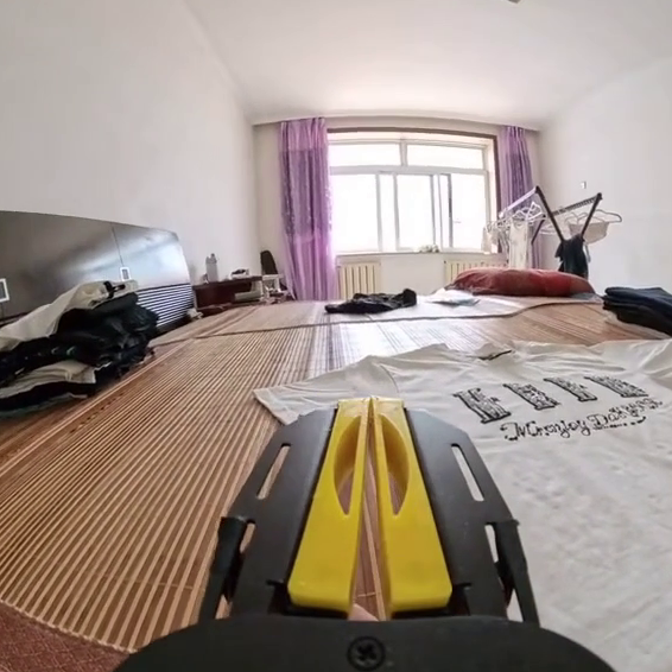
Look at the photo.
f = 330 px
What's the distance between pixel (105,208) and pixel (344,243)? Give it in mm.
4015
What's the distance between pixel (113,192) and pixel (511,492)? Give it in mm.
2342
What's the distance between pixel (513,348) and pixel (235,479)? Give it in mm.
736
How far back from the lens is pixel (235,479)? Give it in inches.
14.1
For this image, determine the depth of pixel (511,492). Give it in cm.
27.7
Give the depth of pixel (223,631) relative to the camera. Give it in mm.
42
